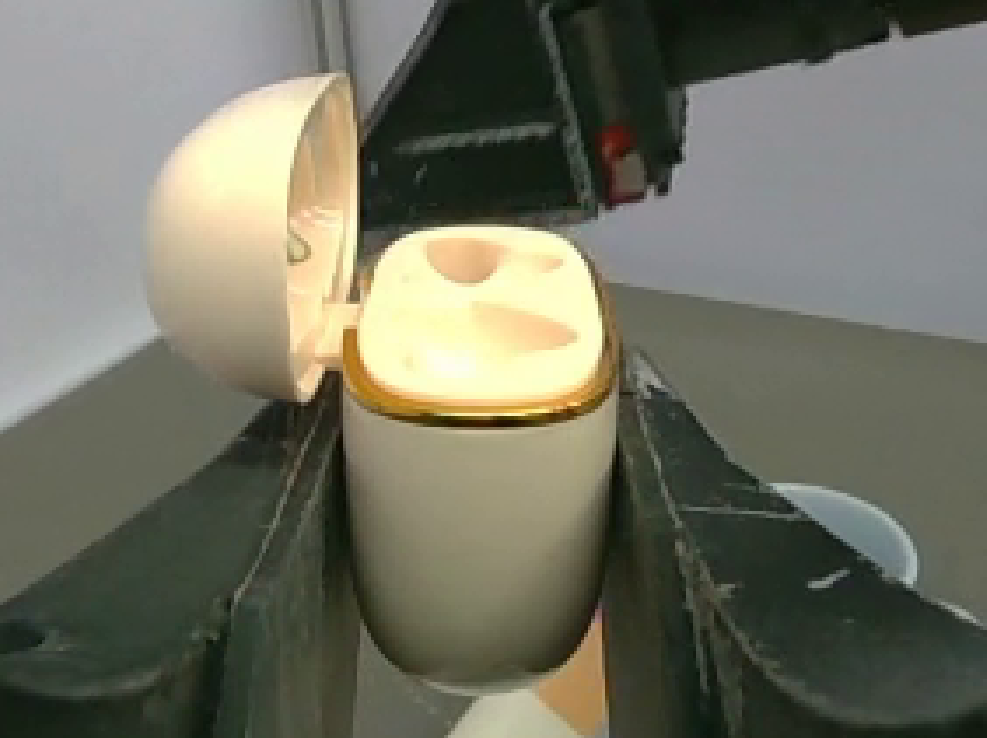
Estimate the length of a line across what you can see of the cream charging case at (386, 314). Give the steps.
Physical size ≈ 6.1 cm
Opposite edges: (238, 101), (594, 612)
Apparent size = √((594 − 238)² + (612 − 101)²) = 623 px
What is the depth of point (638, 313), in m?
0.887
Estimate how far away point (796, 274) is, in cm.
92.3
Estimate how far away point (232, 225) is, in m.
0.131
